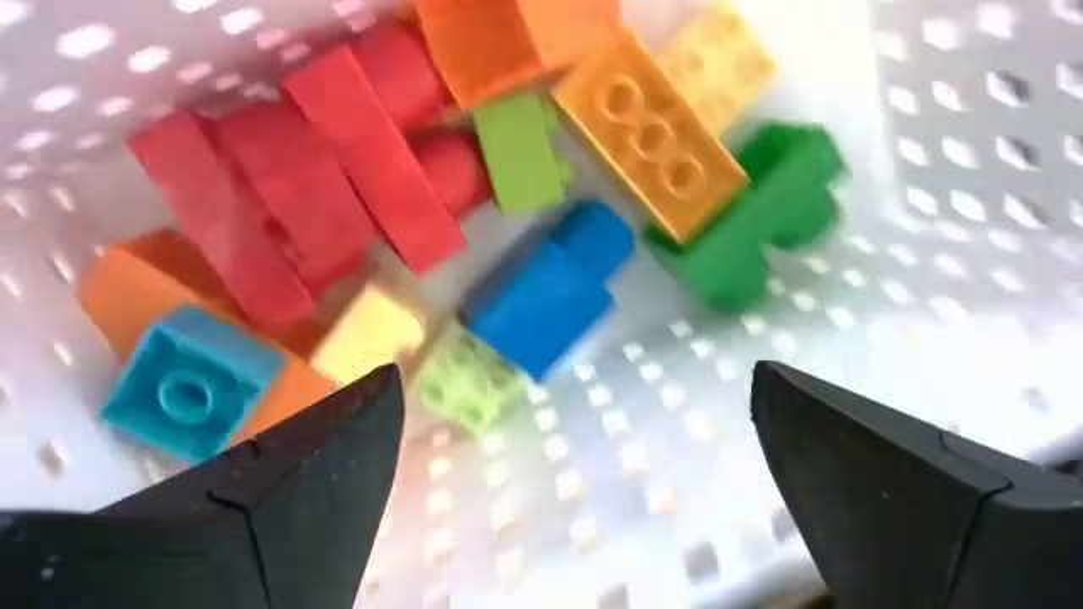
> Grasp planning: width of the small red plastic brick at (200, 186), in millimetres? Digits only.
20
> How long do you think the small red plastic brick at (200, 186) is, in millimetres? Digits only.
64
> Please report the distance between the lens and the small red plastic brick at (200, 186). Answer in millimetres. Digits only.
152
